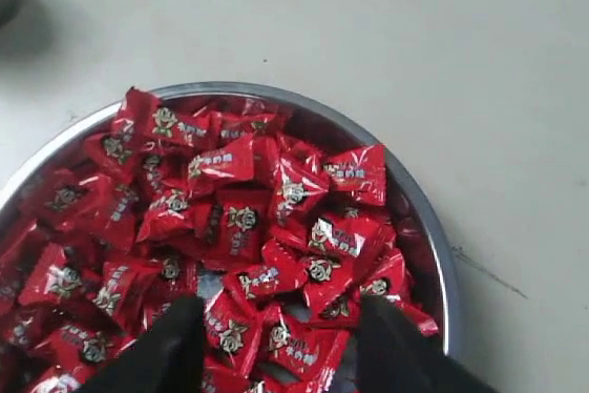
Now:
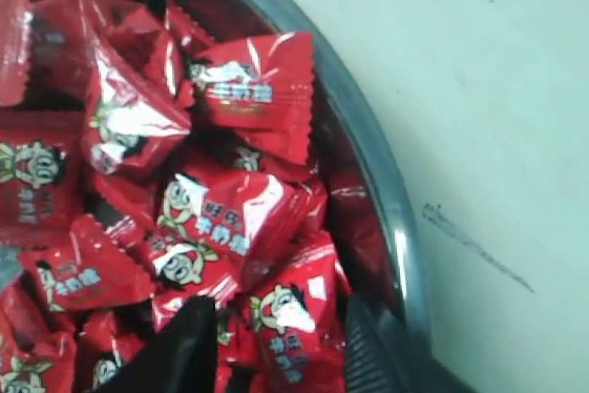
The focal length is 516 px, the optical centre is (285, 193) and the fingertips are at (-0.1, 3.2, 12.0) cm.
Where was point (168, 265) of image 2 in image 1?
[312, 270]
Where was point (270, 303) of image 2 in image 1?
[370, 289]
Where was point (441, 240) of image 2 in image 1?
[464, 267]
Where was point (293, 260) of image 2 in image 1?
[381, 265]
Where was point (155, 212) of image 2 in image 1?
[307, 239]
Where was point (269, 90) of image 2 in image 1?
[363, 172]
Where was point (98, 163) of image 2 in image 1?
[281, 211]
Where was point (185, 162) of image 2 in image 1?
[322, 213]
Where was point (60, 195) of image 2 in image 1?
[253, 237]
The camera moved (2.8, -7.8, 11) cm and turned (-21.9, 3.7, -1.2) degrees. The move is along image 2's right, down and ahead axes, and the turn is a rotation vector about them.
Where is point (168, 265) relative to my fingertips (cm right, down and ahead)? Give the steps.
In image 1: (312, 270)
Lens distortion: small
With the camera's turn undone = (312, 270) rotated by (21.9, -3.7, 1.2) degrees = (279, 70)
Shift in y = 70 - 265 = -195 px
Pixels from centre = 70 - 193 = -123 px
Depth = (focal length · move down - pixels from centre · move ahead) / shift = (516 · (-7.8) - (-123) · 11) / (-195) = (-4024.8 - (-1353)) / (-195) = -2671.8 / (-195) = 13.7 cm
Right of the camera = (x - centre x) · depth / focal length = (168 - 285) · 13.7 / 516 = -3.1 cm
Down from the camera = (y - centre y) · depth / focal length = (265 - 193) · 13.7 / 516 = 1.9 cm
Offset = (right, down, depth) - fingertips = (-3.1, 1.9, 13.7) - (-0.1, 3.2, 12.0) = (-3.0, -1.3, 1.7) cm
If I closed now, would that point be between the fingertips? no
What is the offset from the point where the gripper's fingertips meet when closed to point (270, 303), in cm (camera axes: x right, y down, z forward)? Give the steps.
In image 1: (370, 289)
Lens distortion: small
With the camera's turn undone = (370, 289) rotated by (21.9, -3.7, 1.2) degrees = (336, 91)
Shift in y = 91 - 303 = -212 px
Pixels from centre = 91 - 193 = -102 px
Depth = (focal length · move down - pixels from centre · move ahead) / shift = (516 · (-7.8) - (-102) · 11) / (-212) = (-4024.8 - (-1122)) / (-212) = -2902.8 / (-212) = 13.7 cm
Right of the camera = (x - centre x) · depth / focal length = (270 - 285) · 13.7 / 516 = -0.4 cm
Down from the camera = (y - centre y) · depth / focal length = (303 - 193) · 13.7 / 516 = 2.9 cm
Offset = (right, down, depth) - fingertips = (-0.4, 2.9, 13.7) - (-0.1, 3.2, 12.0) = (-0.3, -0.3, 1.7) cm
If I closed now, would that point be between the fingertips? no
